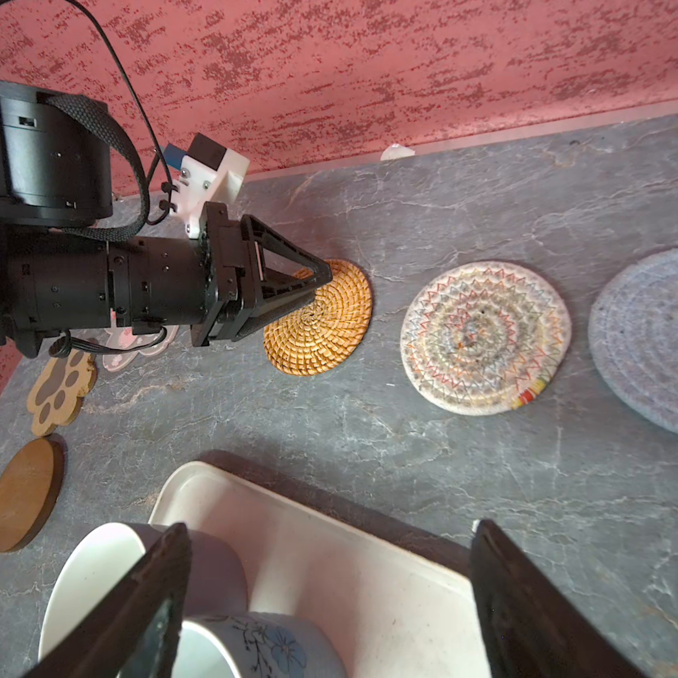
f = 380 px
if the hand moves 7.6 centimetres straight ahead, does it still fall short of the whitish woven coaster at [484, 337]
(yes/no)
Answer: Yes.
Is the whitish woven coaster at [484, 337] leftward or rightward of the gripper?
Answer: From what I can see, right.
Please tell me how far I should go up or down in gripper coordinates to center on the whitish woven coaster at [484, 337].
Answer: Shift 3.1 centimetres down.
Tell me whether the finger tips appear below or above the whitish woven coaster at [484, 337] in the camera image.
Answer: The finger tips appear below the whitish woven coaster at [484, 337] in the camera image.
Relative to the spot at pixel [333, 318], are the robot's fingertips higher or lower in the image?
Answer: In the image, the robot's fingertips appear lower than the spot at pixel [333, 318].
